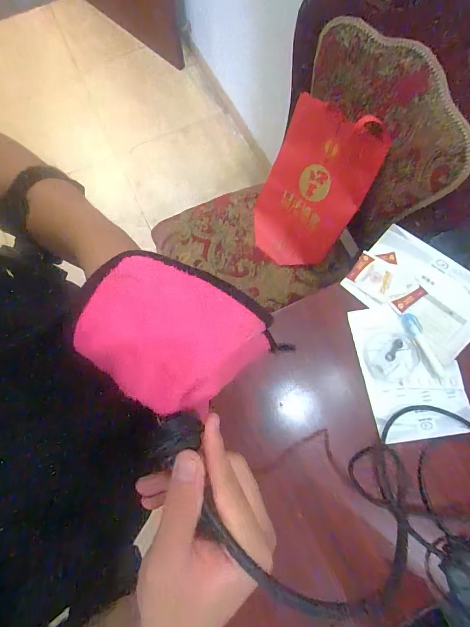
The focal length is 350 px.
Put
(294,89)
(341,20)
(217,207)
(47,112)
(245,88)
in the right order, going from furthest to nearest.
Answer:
1. (245,88)
2. (47,112)
3. (217,207)
4. (294,89)
5. (341,20)

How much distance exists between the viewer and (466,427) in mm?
570

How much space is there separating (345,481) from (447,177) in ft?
1.736

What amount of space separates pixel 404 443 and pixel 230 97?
188.8 cm

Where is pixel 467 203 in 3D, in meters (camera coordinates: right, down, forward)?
(0.395, -0.192, 0.593)

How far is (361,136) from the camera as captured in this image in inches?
28.07

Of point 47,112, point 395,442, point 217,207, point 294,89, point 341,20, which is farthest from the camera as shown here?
point 47,112

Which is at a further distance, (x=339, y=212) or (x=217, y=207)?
(x=217, y=207)

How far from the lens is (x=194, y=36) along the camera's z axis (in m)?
1.628

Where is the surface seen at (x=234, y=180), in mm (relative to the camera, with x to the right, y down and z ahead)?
(-5, -771, 1906)

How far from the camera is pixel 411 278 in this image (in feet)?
2.018

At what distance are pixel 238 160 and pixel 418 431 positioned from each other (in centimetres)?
167.7

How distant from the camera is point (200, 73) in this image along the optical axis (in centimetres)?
181.9

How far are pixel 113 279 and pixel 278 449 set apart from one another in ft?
1.435

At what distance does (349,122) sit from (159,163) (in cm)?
142.7

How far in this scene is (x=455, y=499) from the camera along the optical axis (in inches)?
21.62

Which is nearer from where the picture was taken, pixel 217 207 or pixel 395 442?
pixel 395 442

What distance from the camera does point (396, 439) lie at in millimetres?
573

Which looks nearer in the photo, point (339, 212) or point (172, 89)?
point (339, 212)

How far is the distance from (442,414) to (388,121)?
1.752 feet

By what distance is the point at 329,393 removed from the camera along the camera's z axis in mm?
597

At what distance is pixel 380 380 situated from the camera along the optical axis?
58.3 centimetres

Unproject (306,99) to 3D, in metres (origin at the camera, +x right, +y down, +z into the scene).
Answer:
(0.168, -0.509, 0.775)
